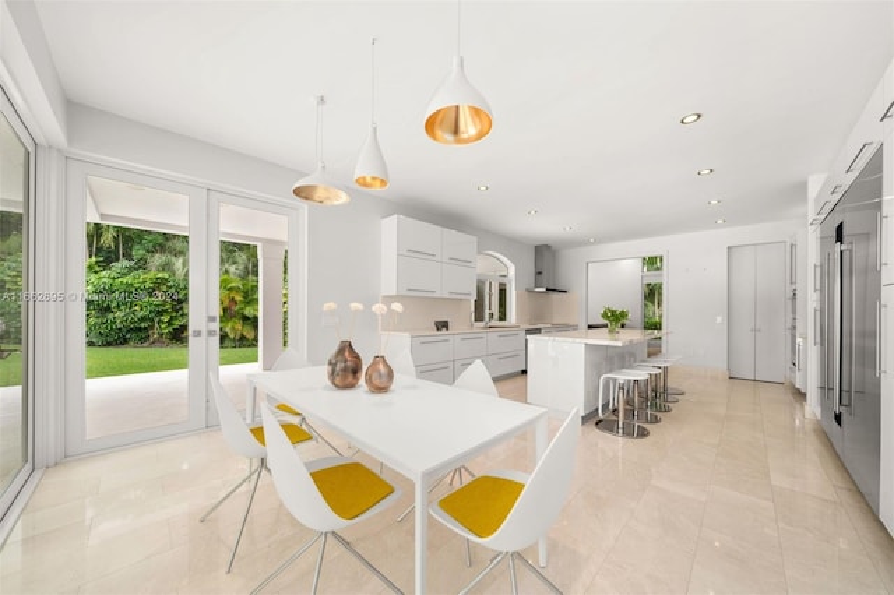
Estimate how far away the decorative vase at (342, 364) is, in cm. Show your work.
Edge pixels: (344, 339), (344, 389)
True span ≈ 27.5 cm
Span in the image = 389 - 339 = 50 px
Focal length ≈ 360 px
Distance = focal length · true span / span in the image = 360 · 27.5 / 50 = 198.0 cm
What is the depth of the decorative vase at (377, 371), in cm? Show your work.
Edge pixels: (379, 354), (379, 394)
True span ≈ 20.8 cm
Span in the image = 394 - 354 = 40 px
Distance = focal length · true span / span in the image = 360 · 20.8 / 40 = 187.2 cm
